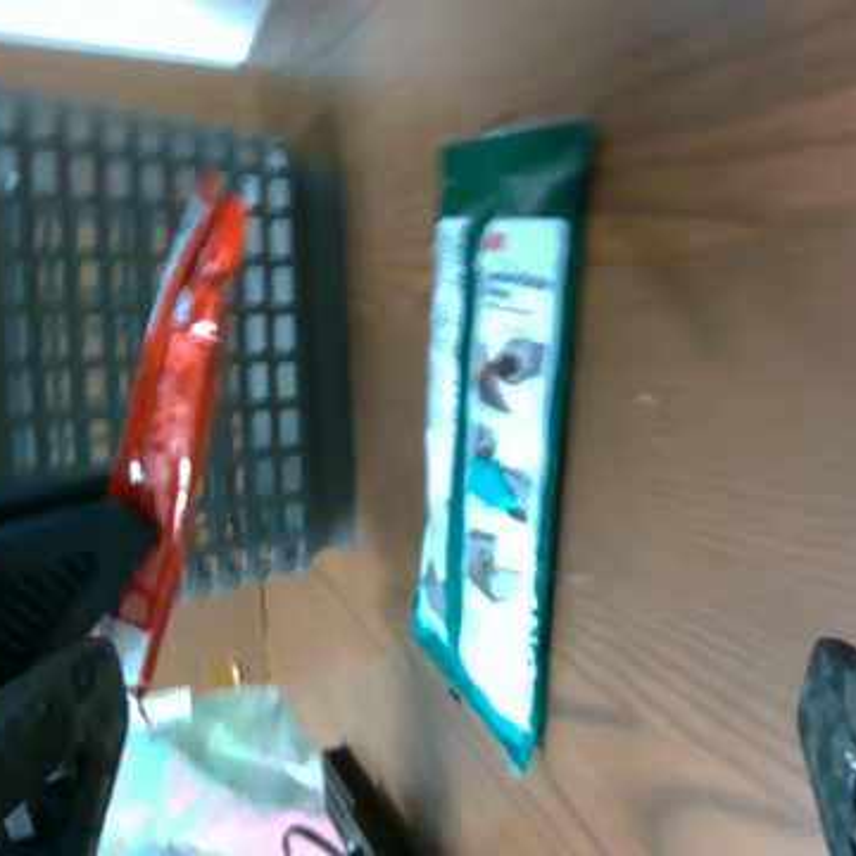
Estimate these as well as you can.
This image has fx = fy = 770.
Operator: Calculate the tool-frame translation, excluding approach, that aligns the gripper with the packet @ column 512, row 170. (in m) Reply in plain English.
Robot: The in-plane displacement from the gripper axis to the packet @ column 512, row 170 amounts to 0.024 metres right and 0.031 metres up.
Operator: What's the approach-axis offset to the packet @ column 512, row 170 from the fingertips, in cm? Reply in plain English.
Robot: For the fingertips to be even with the packet @ column 512, row 170, the arm must advance 29.4 centimetres.
